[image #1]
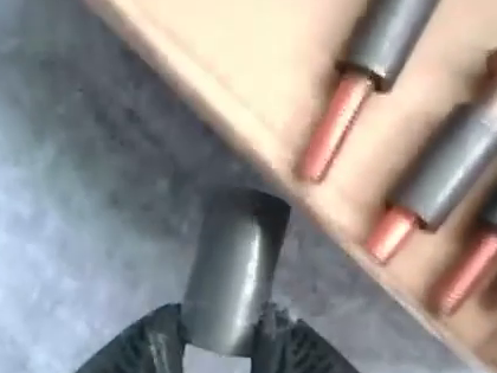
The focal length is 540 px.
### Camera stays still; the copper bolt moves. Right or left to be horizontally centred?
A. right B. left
B

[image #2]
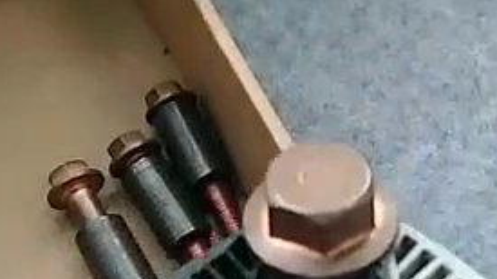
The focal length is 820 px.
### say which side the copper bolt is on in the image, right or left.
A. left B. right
A

